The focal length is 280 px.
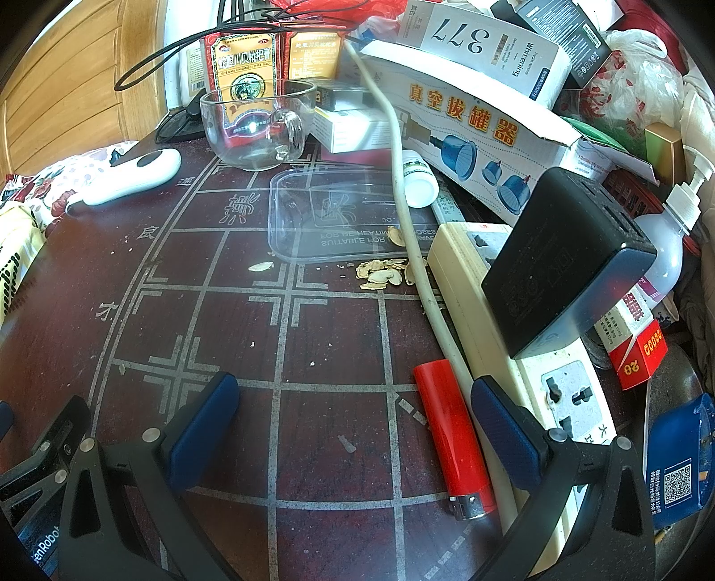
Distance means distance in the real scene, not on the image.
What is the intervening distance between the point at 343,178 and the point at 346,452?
0.727ft

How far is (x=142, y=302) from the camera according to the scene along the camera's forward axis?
0.457 feet

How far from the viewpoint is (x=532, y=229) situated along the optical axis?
0.086 m

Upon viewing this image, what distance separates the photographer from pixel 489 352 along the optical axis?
0.384 feet

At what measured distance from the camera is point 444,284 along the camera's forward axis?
0.158 m

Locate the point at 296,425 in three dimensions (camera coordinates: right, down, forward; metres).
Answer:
(-0.027, 0.060, 0.114)

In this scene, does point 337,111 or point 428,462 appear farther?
point 337,111

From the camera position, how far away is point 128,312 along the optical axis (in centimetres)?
13.3

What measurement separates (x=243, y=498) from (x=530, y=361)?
14.3cm

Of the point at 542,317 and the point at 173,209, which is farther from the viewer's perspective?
the point at 173,209

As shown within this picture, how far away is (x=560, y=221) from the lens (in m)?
0.071

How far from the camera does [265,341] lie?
137 mm

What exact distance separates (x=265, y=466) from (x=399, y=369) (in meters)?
0.082

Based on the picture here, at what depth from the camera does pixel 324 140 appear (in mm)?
230

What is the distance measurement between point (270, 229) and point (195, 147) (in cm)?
23.2

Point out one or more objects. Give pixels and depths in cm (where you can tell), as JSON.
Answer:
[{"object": "power strip", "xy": [482, 328], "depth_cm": 12.3}, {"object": "clear plastic lid", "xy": [340, 218]}, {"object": "red lighter", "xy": [451, 433], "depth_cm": 10.5}, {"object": "black adapter", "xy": [567, 258], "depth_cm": 7.0}, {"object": "glass cup", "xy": [254, 129]}]

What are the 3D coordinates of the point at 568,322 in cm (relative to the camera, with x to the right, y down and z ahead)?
(8.3, 1.1, 8.2)

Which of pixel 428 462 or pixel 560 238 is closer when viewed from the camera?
pixel 560 238
